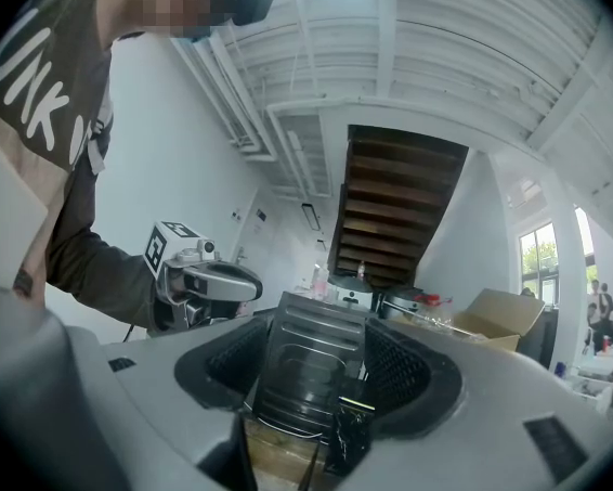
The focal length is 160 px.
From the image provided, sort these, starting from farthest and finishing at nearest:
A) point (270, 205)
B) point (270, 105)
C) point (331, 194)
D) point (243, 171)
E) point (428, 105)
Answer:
point (270, 205) → point (331, 194) → point (243, 171) → point (270, 105) → point (428, 105)

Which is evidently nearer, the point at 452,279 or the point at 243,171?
the point at 452,279

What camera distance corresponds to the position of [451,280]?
4.572 ft

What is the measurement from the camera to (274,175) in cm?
258.4

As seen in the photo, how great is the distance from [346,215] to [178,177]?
2.00 metres

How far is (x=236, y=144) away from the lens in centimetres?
173.4

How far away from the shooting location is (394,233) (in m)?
2.02

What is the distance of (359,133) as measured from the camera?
146.1cm

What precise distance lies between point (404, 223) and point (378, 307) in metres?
1.15

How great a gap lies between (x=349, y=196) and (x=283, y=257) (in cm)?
220.2

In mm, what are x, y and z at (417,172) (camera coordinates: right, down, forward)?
(1197, -781, 1451)

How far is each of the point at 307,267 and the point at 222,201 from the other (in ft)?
9.58

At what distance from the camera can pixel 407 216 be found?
71.26 inches

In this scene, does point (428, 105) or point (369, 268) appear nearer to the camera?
point (428, 105)

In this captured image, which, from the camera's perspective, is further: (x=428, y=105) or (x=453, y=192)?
(x=453, y=192)

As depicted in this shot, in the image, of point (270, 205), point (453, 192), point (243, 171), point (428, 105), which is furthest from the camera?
point (270, 205)

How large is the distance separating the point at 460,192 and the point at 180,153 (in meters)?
2.97

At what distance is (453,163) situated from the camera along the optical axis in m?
1.23

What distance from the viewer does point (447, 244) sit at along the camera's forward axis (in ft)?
5.17

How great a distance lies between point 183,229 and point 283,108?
5.113 ft

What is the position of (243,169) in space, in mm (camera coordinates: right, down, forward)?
(-861, -1010, 2002)

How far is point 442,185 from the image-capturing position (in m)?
1.43

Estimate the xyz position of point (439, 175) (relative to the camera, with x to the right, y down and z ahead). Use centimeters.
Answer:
(145.9, -76.9, 138.9)
